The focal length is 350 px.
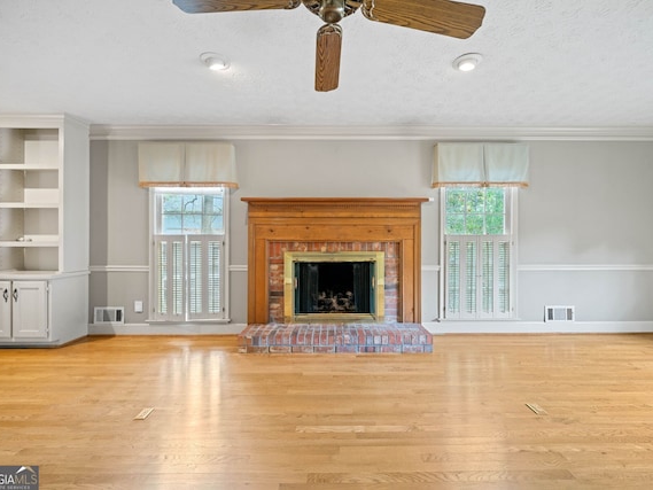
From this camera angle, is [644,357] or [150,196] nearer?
[644,357]

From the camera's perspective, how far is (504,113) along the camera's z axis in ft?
11.6

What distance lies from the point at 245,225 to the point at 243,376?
1.80 m

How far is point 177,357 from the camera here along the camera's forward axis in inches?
129

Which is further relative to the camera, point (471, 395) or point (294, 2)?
point (471, 395)

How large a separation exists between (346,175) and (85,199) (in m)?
2.92

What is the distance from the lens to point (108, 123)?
3946mm

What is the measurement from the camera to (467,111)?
3510mm

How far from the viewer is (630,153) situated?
401 centimetres

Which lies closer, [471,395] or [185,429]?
[185,429]

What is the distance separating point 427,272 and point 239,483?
300 centimetres

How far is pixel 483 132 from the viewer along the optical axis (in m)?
3.97

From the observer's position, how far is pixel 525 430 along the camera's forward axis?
6.48 ft

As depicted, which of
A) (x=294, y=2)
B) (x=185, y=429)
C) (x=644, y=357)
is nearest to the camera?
(x=294, y=2)

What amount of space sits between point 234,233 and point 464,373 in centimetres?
273

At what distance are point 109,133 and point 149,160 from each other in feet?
1.97

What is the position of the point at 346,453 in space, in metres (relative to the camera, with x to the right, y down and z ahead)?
(0.10, 1.05, 1.78)

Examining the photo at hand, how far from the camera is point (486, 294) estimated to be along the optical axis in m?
4.01

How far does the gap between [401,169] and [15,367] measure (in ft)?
13.4

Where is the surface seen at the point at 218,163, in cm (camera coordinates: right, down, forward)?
(-119, -90, 394)

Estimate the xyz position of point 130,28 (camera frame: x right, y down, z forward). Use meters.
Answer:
(-1.19, -1.32, 2.18)

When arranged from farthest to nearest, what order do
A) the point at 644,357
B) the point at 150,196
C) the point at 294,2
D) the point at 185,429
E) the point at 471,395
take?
the point at 150,196 → the point at 644,357 → the point at 471,395 → the point at 185,429 → the point at 294,2

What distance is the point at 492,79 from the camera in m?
2.80
